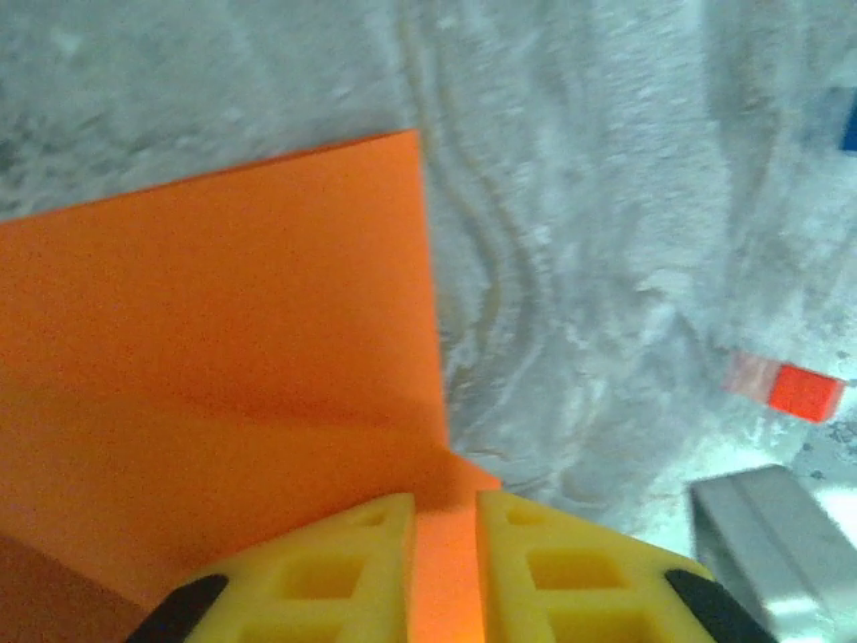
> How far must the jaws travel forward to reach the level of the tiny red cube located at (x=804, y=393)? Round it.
0.21 m.
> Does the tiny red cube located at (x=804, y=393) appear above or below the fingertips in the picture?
Above.
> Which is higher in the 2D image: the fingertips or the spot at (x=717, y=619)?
The fingertips.
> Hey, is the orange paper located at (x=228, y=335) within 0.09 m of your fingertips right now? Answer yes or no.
Yes.
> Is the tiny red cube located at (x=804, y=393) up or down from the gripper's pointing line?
Down.
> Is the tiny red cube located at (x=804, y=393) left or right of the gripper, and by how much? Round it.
0.23 m right.
